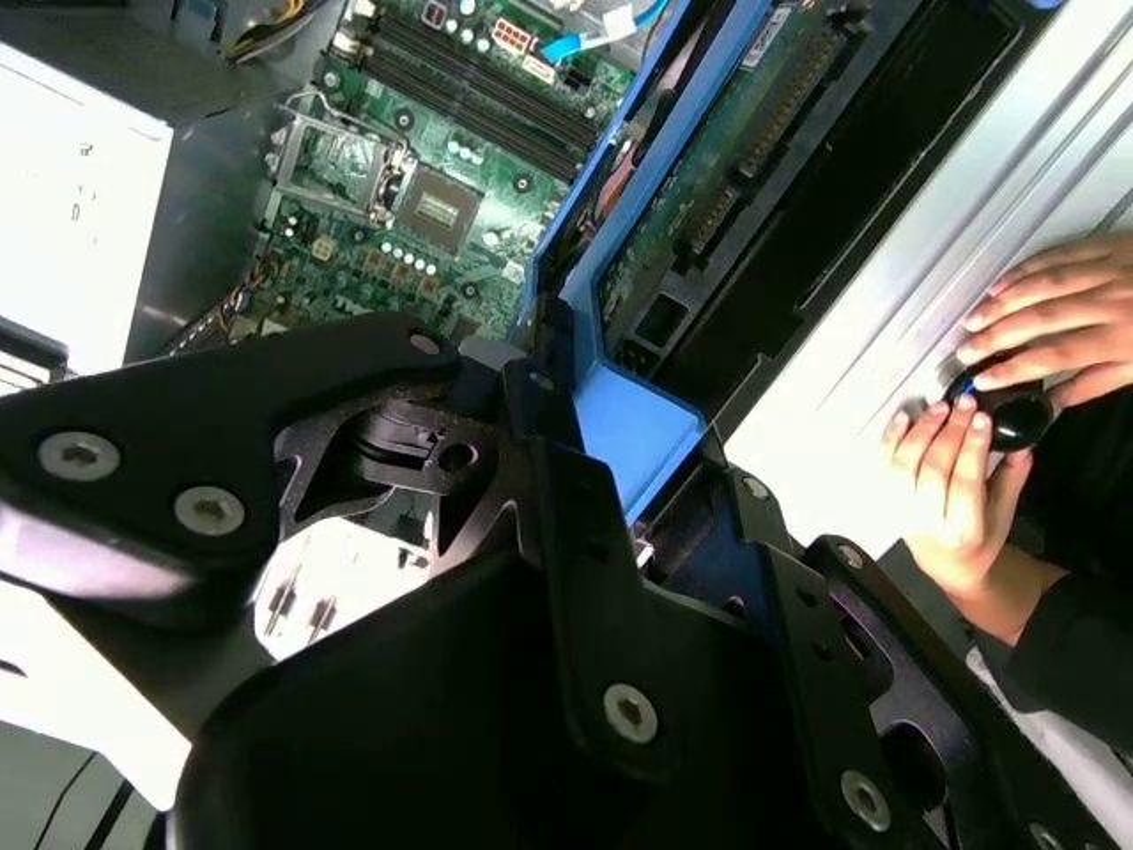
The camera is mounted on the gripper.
**Question:** Depth of the processor chip located at (438, 211) from the viewer? In inches, please. Round it.
**Answer:** 16 inches.

